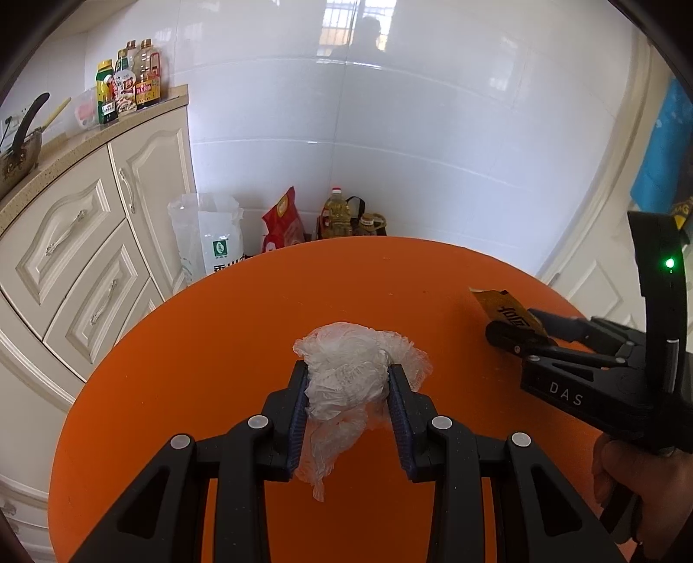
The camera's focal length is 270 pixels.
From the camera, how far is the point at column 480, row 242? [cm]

107.7 centimeters

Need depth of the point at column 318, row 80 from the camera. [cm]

61.0 centimeters

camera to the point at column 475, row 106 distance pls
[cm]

65.7 centimeters

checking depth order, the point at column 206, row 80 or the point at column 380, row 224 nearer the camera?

the point at column 206, row 80

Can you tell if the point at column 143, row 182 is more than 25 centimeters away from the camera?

yep

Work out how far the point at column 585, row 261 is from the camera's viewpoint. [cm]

88.5 centimeters

